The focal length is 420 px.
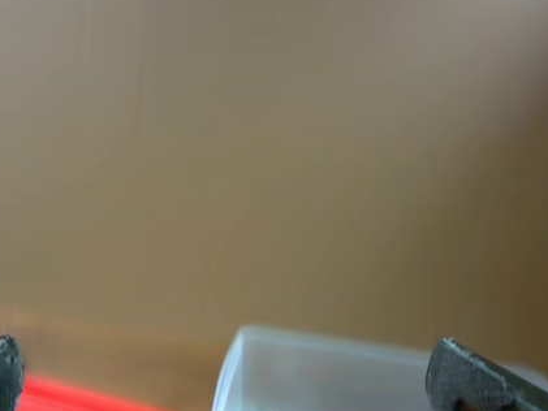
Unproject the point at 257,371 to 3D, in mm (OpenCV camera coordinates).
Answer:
(-20, 187, 478)

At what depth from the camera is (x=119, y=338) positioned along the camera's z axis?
0.61 metres

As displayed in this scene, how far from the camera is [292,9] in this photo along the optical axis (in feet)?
1.91

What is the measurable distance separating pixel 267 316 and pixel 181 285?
0.457 ft

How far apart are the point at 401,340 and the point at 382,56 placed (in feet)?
1.34

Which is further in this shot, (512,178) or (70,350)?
(512,178)

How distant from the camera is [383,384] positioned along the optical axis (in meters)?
0.47

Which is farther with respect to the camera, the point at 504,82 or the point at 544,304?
the point at 544,304

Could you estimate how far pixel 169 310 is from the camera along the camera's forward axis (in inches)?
25.45

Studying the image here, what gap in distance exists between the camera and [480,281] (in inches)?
24.94

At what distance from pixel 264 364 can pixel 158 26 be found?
473 millimetres

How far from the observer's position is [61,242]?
0.63m

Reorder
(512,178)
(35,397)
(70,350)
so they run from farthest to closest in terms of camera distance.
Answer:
(512,178) > (70,350) > (35,397)

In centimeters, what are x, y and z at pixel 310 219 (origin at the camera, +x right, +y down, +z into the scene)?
(5.0, 2.0, 62.3)

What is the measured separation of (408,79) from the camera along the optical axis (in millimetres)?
594

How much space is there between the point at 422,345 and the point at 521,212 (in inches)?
9.14

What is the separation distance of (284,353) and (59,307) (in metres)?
0.40

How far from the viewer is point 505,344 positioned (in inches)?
25.44

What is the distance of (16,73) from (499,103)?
0.69m

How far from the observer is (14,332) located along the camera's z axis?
0.59 meters

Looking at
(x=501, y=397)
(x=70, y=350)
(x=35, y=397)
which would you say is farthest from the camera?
(x=70, y=350)

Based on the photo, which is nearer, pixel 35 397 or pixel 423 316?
pixel 35 397

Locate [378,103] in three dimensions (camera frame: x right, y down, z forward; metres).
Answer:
(0.140, -0.140, 0.598)
